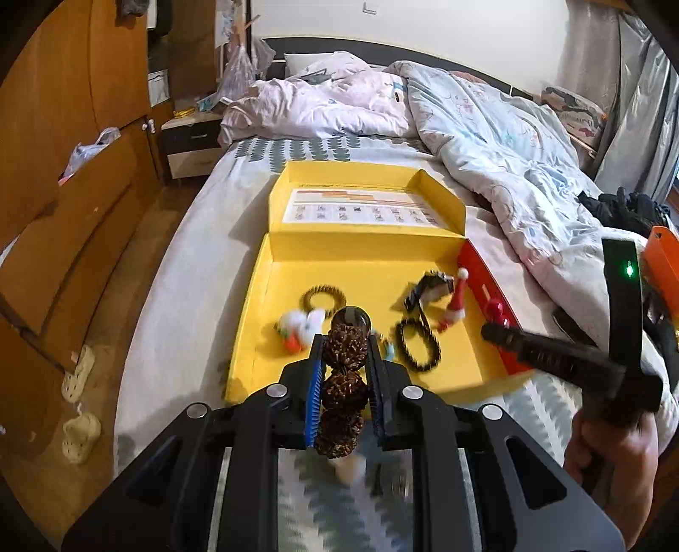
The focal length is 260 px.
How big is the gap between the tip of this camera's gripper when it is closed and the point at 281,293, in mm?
248

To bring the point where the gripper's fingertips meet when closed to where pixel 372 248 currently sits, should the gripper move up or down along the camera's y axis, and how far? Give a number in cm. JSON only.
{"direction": "up", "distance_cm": 7.9}

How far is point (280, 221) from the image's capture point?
40.6cm

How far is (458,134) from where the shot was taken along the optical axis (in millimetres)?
797

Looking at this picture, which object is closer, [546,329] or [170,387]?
[170,387]

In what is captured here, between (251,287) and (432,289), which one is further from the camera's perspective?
(432,289)

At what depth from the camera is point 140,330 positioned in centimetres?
30.4

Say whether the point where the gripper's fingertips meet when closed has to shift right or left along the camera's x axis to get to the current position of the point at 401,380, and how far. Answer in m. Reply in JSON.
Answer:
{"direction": "right", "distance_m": 0.021}

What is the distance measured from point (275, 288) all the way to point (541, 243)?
51.6 cm

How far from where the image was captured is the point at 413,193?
569 mm

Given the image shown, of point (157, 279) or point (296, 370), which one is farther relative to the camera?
point (157, 279)

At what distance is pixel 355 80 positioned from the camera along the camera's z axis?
860 mm

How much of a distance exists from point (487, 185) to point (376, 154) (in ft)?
1.109

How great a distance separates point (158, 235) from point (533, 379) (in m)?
1.432

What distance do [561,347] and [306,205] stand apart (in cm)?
43.5

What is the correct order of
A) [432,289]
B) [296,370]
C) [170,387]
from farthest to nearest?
[432,289]
[170,387]
[296,370]

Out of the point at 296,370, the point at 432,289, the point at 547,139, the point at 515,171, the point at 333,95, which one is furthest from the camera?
the point at 547,139

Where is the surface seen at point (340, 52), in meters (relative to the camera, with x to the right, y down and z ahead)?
(-0.005, -1.189, 1.011)

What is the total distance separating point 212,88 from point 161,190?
72.8 centimetres

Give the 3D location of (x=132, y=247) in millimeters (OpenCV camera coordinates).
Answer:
(-1006, -142, 964)

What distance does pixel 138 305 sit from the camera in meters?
0.784

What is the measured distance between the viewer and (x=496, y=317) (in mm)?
316

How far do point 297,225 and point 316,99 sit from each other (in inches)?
25.12

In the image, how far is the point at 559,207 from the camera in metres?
0.606

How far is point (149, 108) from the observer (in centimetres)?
93.2

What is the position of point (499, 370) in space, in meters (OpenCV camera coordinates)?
(0.205, 0.121, 0.278)

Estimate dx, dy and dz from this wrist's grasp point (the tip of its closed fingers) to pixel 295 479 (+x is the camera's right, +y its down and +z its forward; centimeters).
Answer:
(-4.6, 16.8, 7.2)
